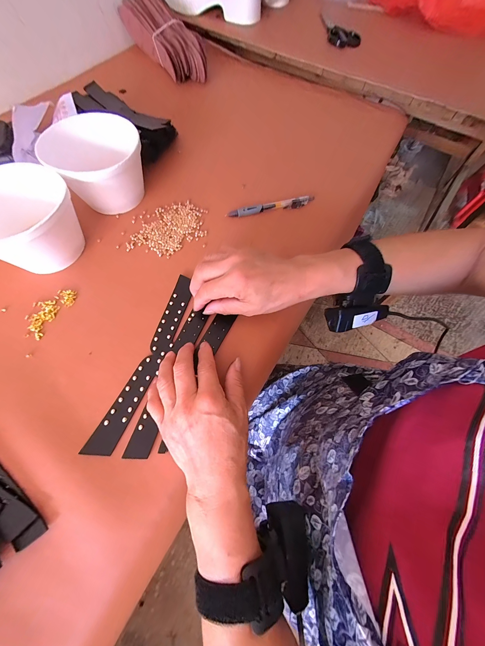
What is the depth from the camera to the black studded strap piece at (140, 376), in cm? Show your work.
Edges: (189, 279), (89, 455)
Physical size across the view ≈ 23.4 cm
Size in the image = √((189 − 89)² + (455 − 279)²) = 202 px
Focal length ≈ 240 px
Distance from the camera = focal length × physical size ÷ size in the image = 240 × 23.4 ÷ 202 = 27.8 cm
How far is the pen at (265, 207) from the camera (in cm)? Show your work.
Edges: (227, 216), (312, 199)
Physical size across the view ≈ 13.7 cm
Size in the image = √((312 − 227)² + (216 − 199)²) = 87 px
Distance from the camera = focal length × physical size ÷ size in the image = 240 × 13.7 ÷ 87 = 37.8 cm
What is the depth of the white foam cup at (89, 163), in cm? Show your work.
Edges: (34, 154), (140, 154)
Physical size across the view ≈ 15.5 cm
Size in the image = 140 − 34 = 106 px
Distance from the camera = focal length × physical size ÷ size in the image = 240 × 15.5 ÷ 106 = 35.1 cm
